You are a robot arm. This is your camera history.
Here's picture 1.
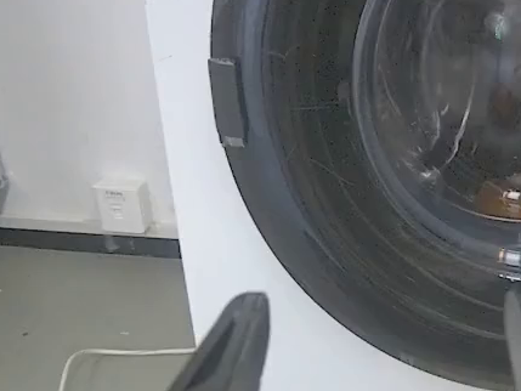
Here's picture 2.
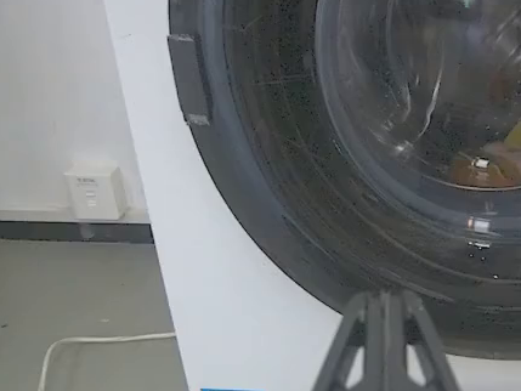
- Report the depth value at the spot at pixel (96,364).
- Approx. 93.7 centimetres
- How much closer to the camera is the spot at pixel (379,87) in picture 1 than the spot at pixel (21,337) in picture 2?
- 56.6 centimetres
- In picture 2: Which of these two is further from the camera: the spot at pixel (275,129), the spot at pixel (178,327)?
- The spot at pixel (178,327)
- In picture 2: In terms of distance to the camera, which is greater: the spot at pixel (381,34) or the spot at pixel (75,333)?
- The spot at pixel (75,333)
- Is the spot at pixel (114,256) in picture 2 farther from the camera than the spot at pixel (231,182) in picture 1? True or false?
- True
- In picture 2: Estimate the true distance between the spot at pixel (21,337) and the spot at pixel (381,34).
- Approx. 82.1 centimetres
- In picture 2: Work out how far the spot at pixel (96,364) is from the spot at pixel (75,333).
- Approx. 10.4 centimetres
